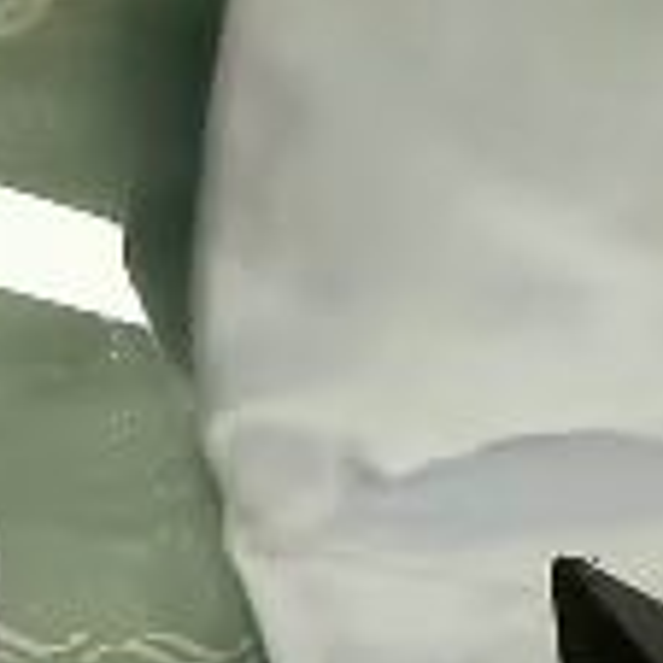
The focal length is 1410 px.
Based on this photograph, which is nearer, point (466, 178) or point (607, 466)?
point (466, 178)

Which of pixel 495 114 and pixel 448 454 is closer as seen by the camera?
pixel 495 114

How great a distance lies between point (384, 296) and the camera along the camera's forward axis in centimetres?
20.6

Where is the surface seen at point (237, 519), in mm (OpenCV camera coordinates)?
(-15, 31, 231)

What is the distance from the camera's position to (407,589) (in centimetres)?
26.7

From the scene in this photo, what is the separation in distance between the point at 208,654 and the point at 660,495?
0.094 m

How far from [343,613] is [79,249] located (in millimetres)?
113

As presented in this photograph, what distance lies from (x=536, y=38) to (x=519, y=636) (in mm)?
155

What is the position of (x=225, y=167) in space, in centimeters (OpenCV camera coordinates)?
(-1.3, -2.1, 17.7)

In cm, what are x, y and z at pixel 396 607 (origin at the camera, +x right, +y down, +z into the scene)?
(1.2, 5.3, 27.0)

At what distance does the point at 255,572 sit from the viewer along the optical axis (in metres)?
0.244

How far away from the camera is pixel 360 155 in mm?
185

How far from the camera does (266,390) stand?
0.211m

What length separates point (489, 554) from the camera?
0.270 meters

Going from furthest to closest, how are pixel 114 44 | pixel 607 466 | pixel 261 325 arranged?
pixel 607 466 → pixel 261 325 → pixel 114 44

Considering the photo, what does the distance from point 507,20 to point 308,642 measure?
134mm

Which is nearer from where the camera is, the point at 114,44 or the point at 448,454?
the point at 114,44

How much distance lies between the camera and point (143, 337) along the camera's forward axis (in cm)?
19.3

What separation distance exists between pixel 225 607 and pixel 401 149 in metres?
0.099

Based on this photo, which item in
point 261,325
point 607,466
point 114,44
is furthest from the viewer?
point 607,466

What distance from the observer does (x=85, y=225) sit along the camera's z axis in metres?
0.175

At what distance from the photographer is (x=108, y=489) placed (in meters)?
0.213
